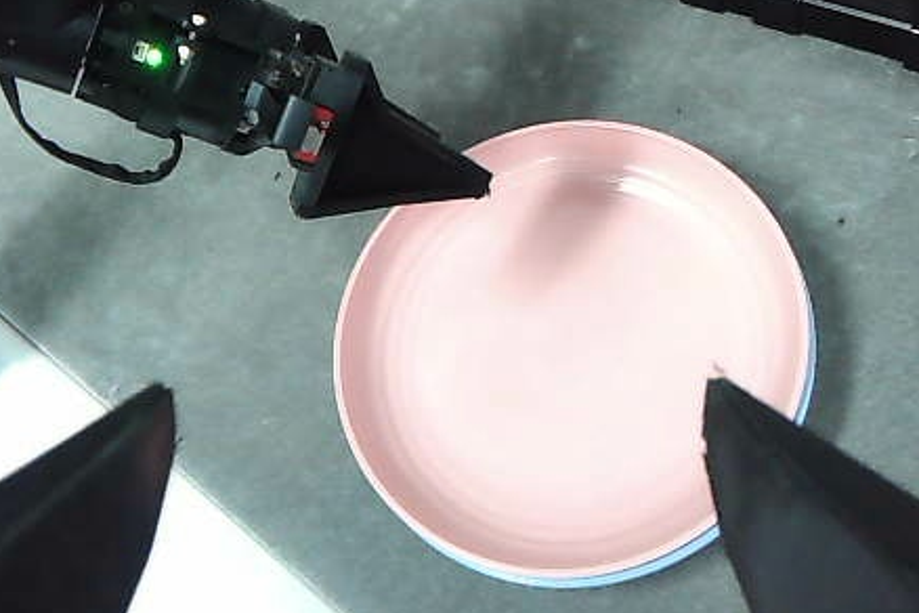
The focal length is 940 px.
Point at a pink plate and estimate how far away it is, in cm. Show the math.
Pixel: (536, 330)
Edges: (424, 535), (713, 159)
Size in pixels = sqrt((713 - 424)**2 + (535 - 159)**2) = 474 px
Physical size ~ 20.2 cm
Distance from the camera = focal length * physical size / size in pixels = 940 * 20.2 / 474 = 40.1 cm
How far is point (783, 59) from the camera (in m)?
0.468
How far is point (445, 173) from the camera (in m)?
0.397
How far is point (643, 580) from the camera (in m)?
0.364
